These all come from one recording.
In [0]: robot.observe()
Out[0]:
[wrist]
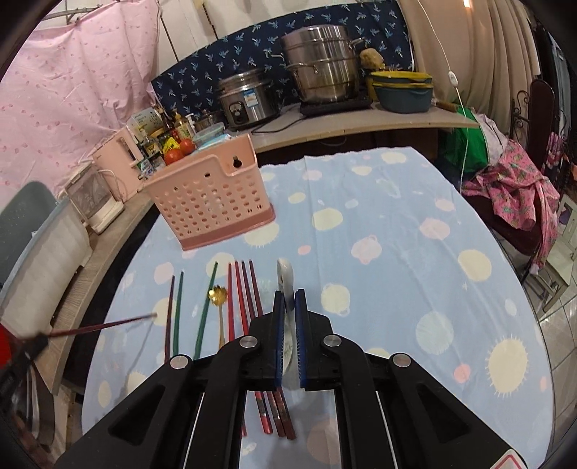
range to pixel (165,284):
33.5 cm
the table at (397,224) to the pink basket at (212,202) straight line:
28.3 cm
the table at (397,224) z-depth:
30.2 cm
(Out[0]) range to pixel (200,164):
29.2 cm
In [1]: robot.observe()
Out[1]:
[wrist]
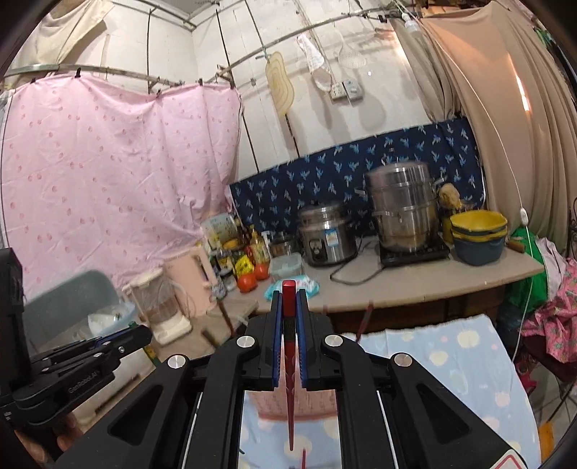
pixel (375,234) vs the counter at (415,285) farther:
Pixel (375,234)
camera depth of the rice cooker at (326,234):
92.5 cm
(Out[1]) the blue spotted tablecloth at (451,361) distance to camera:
32.7 cm
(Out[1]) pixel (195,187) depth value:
110.4 cm
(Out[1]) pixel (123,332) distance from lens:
13.0 cm
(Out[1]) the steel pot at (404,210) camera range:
70.4 cm
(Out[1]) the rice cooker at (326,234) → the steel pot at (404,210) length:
34.0 cm
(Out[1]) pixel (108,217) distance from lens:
63.0 cm
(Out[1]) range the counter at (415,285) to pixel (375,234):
58.8 cm
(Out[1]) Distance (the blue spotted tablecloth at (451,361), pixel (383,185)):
60.2 cm
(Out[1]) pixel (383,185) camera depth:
72.8 cm
